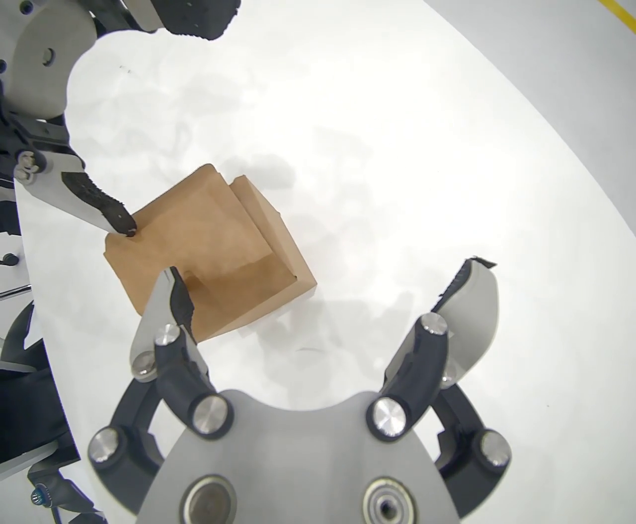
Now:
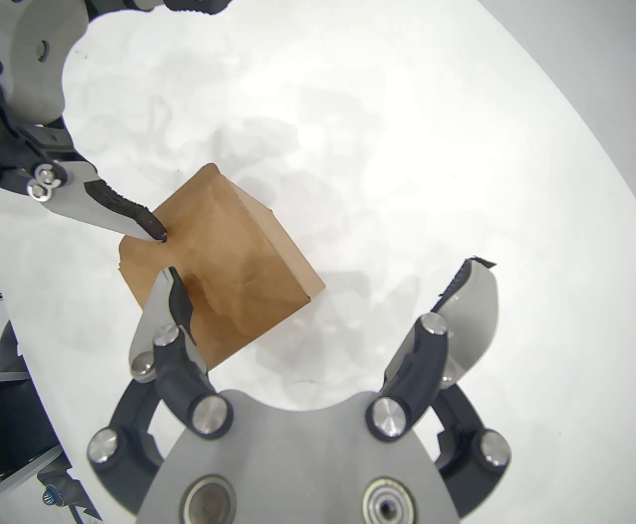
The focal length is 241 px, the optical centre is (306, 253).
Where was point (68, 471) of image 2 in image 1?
[61, 470]
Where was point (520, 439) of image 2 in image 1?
[509, 411]
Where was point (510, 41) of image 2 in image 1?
[487, 65]
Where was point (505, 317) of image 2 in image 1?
hidden
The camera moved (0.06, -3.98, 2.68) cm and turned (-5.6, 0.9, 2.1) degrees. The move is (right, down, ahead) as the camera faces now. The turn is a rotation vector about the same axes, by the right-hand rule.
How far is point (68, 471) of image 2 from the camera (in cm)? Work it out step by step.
Match in image 1: (61, 470)
Lens distortion: too large to triangulate
Depth by eye ~ 50.3 cm
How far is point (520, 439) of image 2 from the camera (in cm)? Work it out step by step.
Match in image 1: (509, 411)
Lens distortion: too large to triangulate
Depth by eye ~ 16.3 cm
